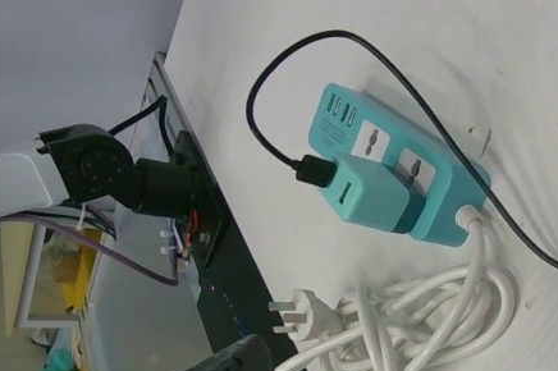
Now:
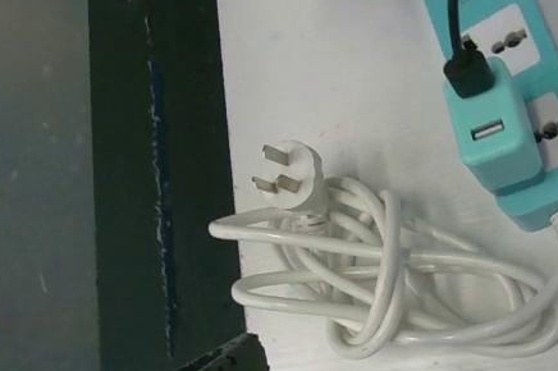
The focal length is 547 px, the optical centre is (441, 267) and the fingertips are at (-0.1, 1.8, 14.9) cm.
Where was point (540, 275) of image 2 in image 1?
[473, 265]
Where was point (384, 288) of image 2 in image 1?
[370, 341]
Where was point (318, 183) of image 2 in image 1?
[319, 308]
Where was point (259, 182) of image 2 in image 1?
[279, 327]
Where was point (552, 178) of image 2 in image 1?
[429, 197]
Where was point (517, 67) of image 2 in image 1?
[381, 151]
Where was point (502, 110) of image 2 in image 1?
[346, 176]
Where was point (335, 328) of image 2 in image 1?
out of view
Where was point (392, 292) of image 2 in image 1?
[378, 341]
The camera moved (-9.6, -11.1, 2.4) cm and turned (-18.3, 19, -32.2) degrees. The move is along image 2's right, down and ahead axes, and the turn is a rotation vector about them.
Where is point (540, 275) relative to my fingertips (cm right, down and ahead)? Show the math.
In image 1: (473, 265)
Lens distortion: small
With the camera's turn undone = (473, 265) rotated by (18.3, -19, 32.2) degrees = (341, 55)
Disparity in y = 55 - 275 = -220 px
Pixels from centre = 55 - 267 = -212 px
Depth = (focal length * move down - pixels from centre * move ahead) / disparity = (547 * (-11.1) - (-212) * 2.4) / (-220) = (-6071.7 - (-508.8)) / (-220) = -5562.9 / (-220) = 25.3 cm
Right of the camera = (x - centre x) * depth / focal length = (540 - 441) * 25.3 / 547 = 4.6 cm
Down from the camera = (y - centre y) * depth / focal length = (275 - 267) * 25.3 / 547 = 0.4 cm
From the fingertips = (right, down, depth) - fingertips = (4.6, 0.4, 25.3) - (-0.1, 1.8, 14.9) = (4.7, -1.4, 10.4) cm
Between the fingers? no
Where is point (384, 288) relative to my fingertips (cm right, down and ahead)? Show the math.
In image 1: (370, 341)
Lens distortion: small
With the camera's turn undone = (370, 341) rotated by (18.3, -19, 32.2) degrees = (193, 59)
Disparity in y = 59 - 288 = -229 px
Pixels from centre = 59 - 267 = -208 px
Depth = (focal length * move down - pixels from centre * move ahead) / disparity = (547 * (-11.1) - (-208) * 2.4) / (-229) = (-6071.7 - (-499.2)) / (-229) = -5572.5 / (-229) = 24.3 cm
Right of the camera = (x - centre x) * depth / focal length = (384 - 441) * 24.3 / 547 = -2.5 cm
Down from the camera = (y - centre y) * depth / focal length = (288 - 267) * 24.3 / 547 = 0.9 cm
From the fingertips = (right, down, depth) - fingertips = (-2.5, 0.9, 24.3) - (-0.1, 1.8, 14.9) = (-2.4, -0.9, 9.4) cm
Between the fingers? no
